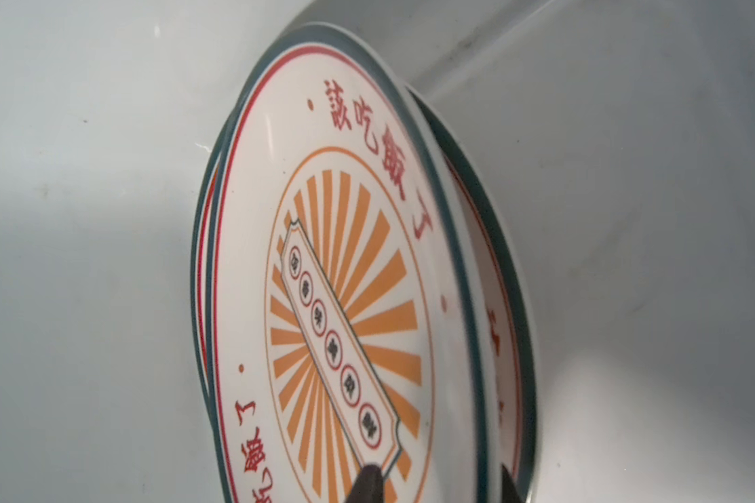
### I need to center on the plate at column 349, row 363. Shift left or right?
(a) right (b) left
b

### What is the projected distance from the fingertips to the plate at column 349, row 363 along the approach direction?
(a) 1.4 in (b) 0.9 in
a

